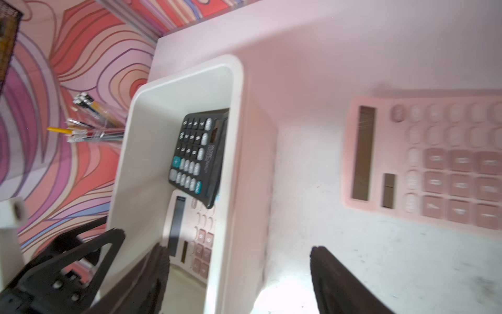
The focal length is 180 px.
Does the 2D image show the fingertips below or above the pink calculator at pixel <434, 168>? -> below
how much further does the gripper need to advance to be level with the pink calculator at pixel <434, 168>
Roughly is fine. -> 9 cm
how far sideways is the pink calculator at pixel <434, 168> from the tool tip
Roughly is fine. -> 19 cm to the right
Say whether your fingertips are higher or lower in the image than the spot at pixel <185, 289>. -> higher
